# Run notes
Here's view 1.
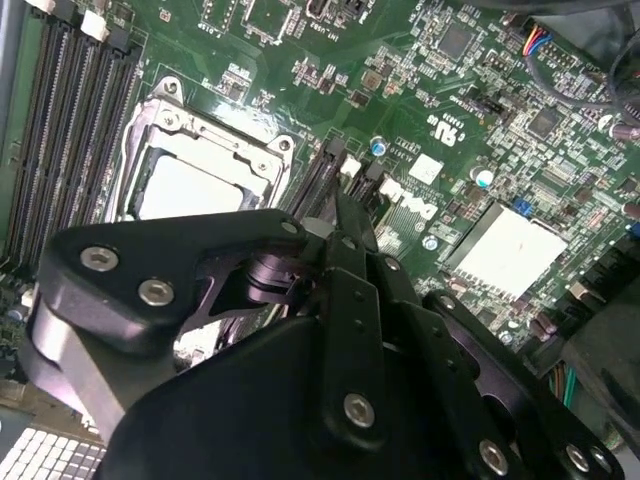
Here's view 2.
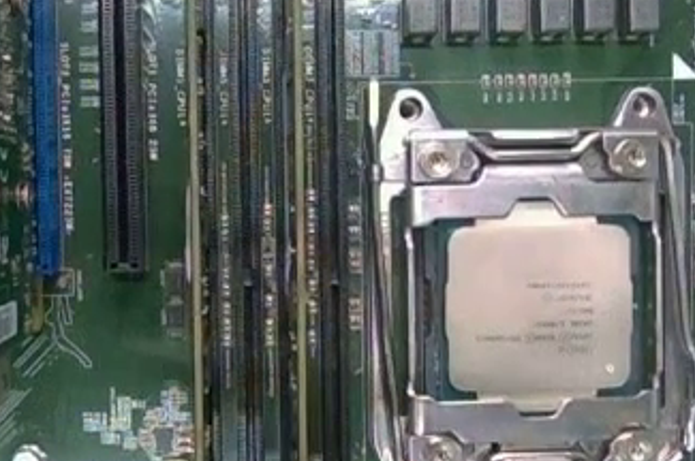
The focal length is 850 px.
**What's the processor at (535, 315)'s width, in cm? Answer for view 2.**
roughly 4.4 cm

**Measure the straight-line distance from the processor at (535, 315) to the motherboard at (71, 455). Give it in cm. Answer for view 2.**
roughly 11.5 cm

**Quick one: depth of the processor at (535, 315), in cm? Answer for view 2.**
roughly 19.6 cm

